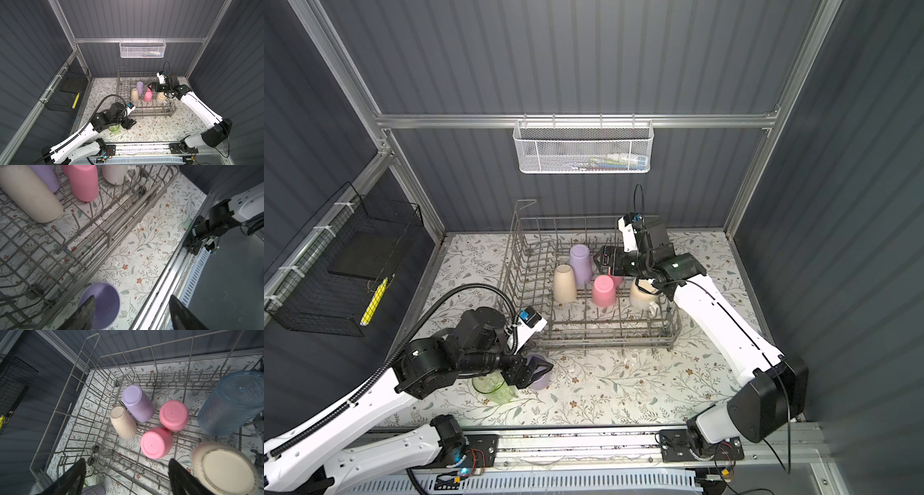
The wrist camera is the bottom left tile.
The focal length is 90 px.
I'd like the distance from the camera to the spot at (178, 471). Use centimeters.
About 7.9 centimeters

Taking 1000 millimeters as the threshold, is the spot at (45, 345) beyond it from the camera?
No

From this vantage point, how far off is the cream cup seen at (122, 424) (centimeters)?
About 28.7 centimeters

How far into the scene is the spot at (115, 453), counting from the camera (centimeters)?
About 37.6 centimeters

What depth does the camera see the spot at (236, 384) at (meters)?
About 0.151 meters

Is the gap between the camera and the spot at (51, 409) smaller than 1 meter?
Yes

